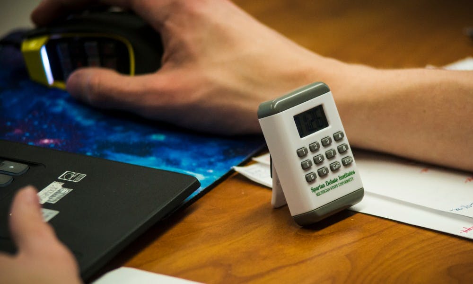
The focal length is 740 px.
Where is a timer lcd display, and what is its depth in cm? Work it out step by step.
Position in the image: (310, 121)
Endpoints: (297, 129), (324, 113)
Apparent span = √((324 - 297)² + (129 - 113)²) = 31 px
True span ≈ 1.6 cm
Depth = focal length · true span / apparent span = 740 · 1.6 / 31 = 38.2 cm
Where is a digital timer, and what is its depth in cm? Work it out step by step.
Position in the image: (309, 154)
Endpoints: (293, 92), (324, 217)
Apparent span = √((324 - 293)² + (217 - 92)²) = 129 px
True span ≈ 6.5 cm
Depth = focal length · true span / apparent span = 740 · 6.5 / 129 = 37.3 cm
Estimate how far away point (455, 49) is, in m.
0.603
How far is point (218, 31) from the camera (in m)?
0.488
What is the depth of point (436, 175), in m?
0.424
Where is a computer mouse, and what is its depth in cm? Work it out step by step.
Position in the image: (91, 47)
Endpoints: (22, 54), (160, 39)
Apparent span = √((160 - 22)² + (54 - 39)²) = 139 px
True span ≈ 10.0 cm
Depth = focal length · true span / apparent span = 740 · 10.0 / 139 = 53.2 cm
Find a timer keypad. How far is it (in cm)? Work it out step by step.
Position in the image: (324, 156)
Endpoints: (302, 169), (347, 144)
Apparent span = √((347 - 302)² + (169 - 144)²) = 51 px
True span ≈ 2.6 cm
Depth = focal length · true span / apparent span = 740 · 2.6 / 51 = 37.7 cm
